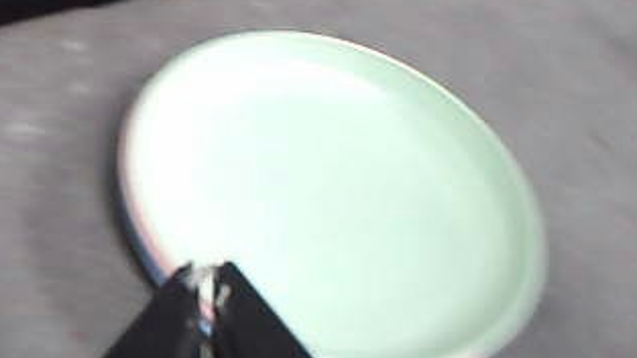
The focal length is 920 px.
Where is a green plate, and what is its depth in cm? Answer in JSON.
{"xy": [302, 157], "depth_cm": 49.4}
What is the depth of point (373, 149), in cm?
50.8
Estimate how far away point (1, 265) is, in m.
0.419
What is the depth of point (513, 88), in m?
0.585
